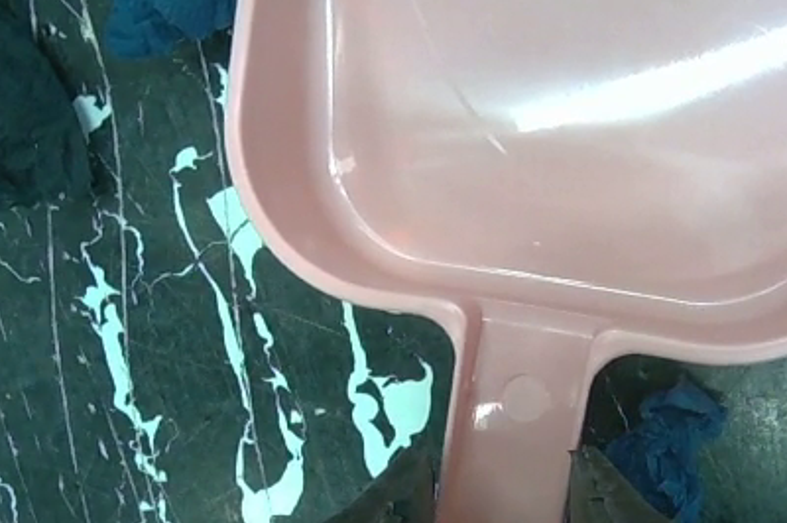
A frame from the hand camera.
The dark blue scrap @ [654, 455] is the target; the vertical direction the dustpan handle needs to travel in the image is down.
The side of the image the dark blue scrap must move toward to reach the dustpan handle is the left.
With respect to the fingertips, the pink dustpan shows up on the right side of the frame.
